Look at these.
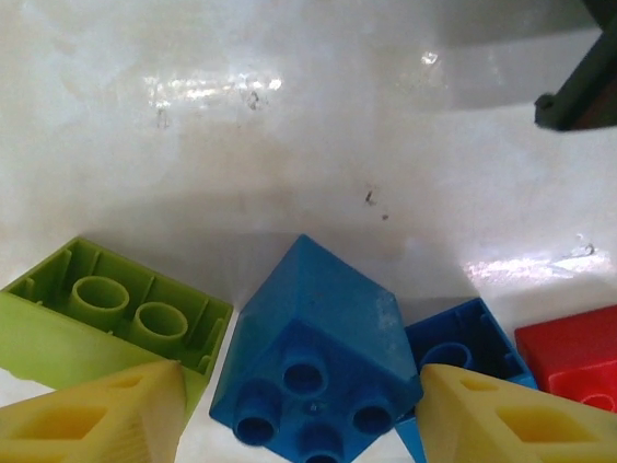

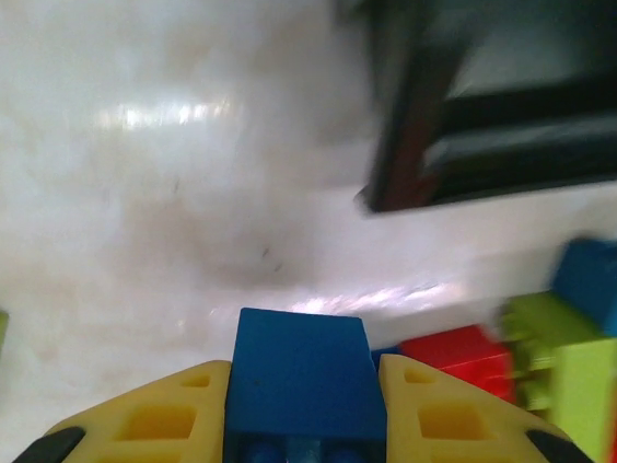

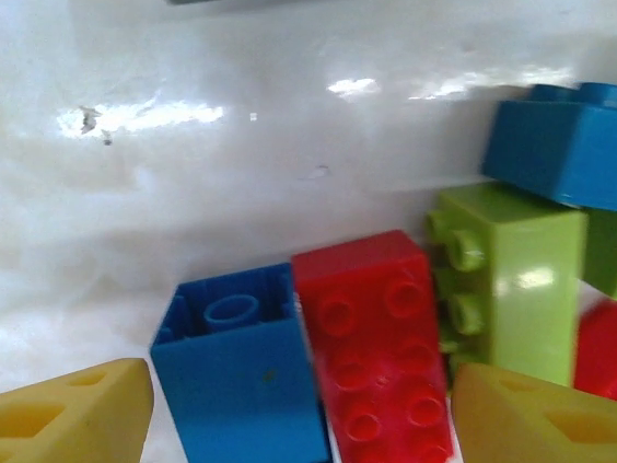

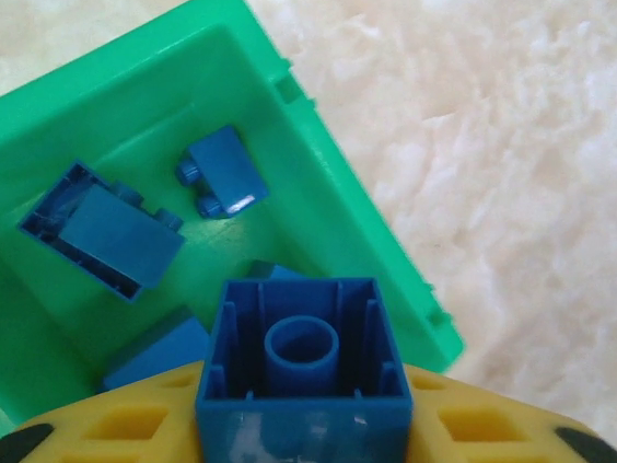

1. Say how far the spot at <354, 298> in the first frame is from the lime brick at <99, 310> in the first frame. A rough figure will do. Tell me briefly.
Straight line: 2 inches.
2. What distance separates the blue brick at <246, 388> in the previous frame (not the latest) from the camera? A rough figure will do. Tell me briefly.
Looks like 4 inches.
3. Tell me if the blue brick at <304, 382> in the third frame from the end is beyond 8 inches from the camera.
No.
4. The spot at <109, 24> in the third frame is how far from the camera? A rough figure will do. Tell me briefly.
Around 4 inches.
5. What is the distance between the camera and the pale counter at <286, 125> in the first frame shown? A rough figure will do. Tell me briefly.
It's roughly 4 inches from the lens.
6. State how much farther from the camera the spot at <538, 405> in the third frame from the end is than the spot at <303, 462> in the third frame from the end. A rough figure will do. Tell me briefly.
Roughly 3 inches farther from the camera.
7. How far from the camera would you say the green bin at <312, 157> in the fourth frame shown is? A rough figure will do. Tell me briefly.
Maybe 5 inches.
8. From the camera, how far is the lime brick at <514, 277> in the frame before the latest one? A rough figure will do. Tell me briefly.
Its depth is about 4 inches.
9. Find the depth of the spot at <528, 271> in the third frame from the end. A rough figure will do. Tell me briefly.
I'd say 6 inches.
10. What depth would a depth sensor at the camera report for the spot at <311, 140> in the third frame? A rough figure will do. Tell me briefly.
Depth: 4 inches.
